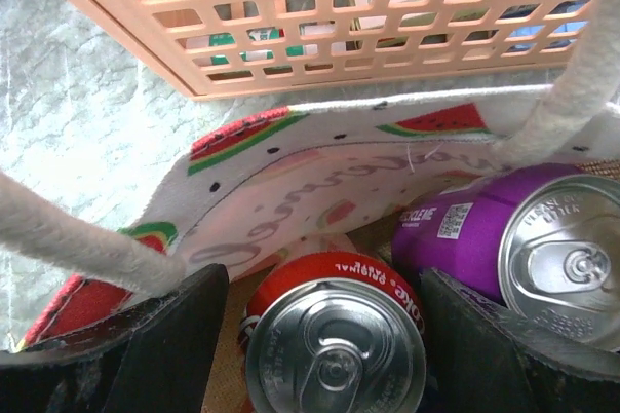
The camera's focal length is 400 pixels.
[request] distance from fingertips to the red cola can @ column 336, row 363? No need to be exact.
[reply] Distance is 4 centimeters.
[request] Could you tell me how far to the left or right the purple can @ column 534, row 247 is from the fingers? No need to be exact.
[reply] For the purple can @ column 534, row 247: 6 centimeters to the right.
